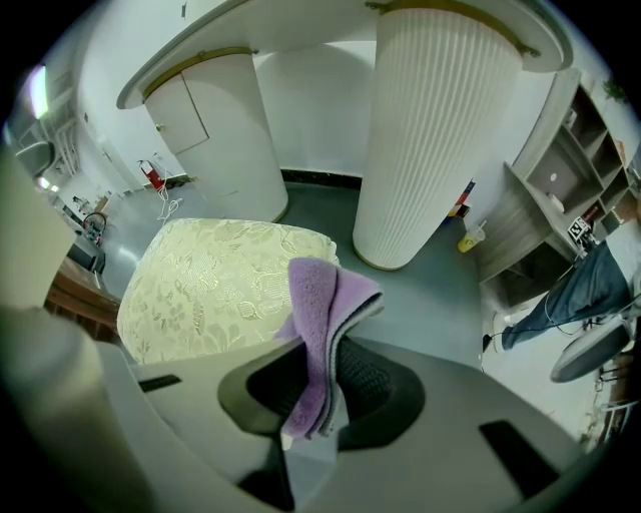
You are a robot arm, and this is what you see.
Which of the cloth at (324, 311) or the seat at (210, 285) is the shorter distance from the camera?
(1) the seat
(2) the cloth
2
Which of pixel (343, 177) or pixel (406, 200) is the shorter distance from the camera?
(1) pixel (343, 177)
(2) pixel (406, 200)
2
Which of pixel (216, 139) or pixel (367, 142) is the shorter distance from the camera?
(1) pixel (216, 139)
(2) pixel (367, 142)
1
Which of pixel (333, 220) or pixel (429, 171) is the shorter distance from the camera?
(1) pixel (333, 220)
(2) pixel (429, 171)
2
From where this photo was taken, how far away is pixel (343, 231)?
(1) 58.2 in
(2) 13.2 in
(3) 27.7 in
(4) 6.3 in
3
Not the pixel distance, the real one: how far is the seat at (210, 285) from the cloth at (324, 311)?
(1) 3.3 in
(2) 4.9 in
2
